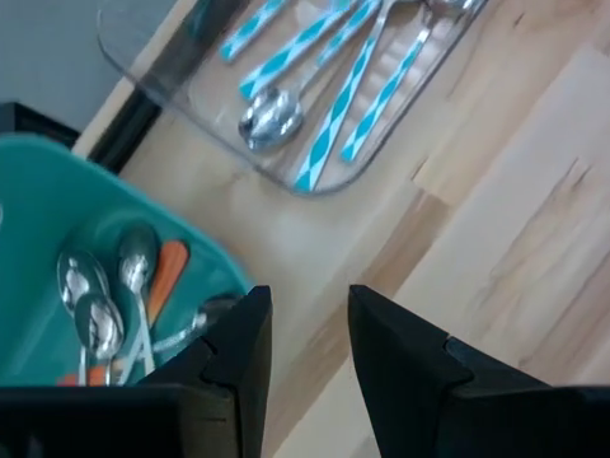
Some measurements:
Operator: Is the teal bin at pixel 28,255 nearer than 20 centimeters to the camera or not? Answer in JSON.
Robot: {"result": false}
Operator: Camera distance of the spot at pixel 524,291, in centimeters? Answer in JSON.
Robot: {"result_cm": 29.7}
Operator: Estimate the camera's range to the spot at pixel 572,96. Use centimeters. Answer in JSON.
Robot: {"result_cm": 30.4}
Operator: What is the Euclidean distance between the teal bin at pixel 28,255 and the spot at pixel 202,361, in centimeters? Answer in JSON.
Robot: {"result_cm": 27.1}
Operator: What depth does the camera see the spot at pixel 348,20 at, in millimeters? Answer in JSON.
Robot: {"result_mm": 301}
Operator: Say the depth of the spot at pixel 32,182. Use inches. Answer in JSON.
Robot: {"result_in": 9.1}
